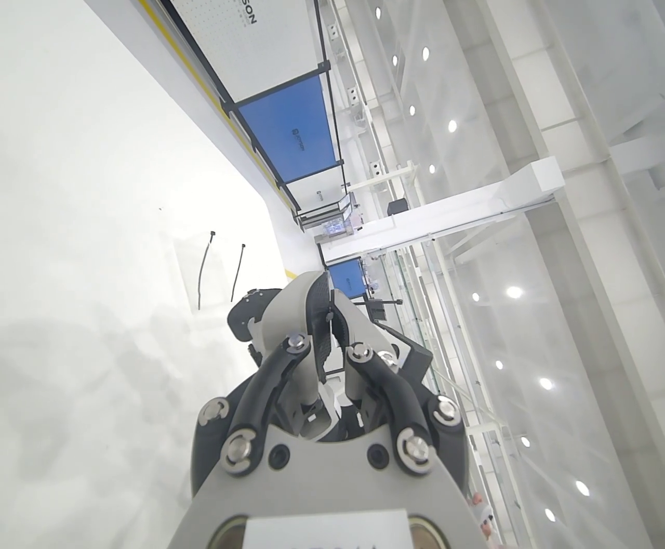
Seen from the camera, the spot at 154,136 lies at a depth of 29cm.
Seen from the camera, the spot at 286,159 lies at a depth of 216cm.
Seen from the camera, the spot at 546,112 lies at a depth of 253cm.
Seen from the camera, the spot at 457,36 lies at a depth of 328cm.
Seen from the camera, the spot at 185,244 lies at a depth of 30cm.
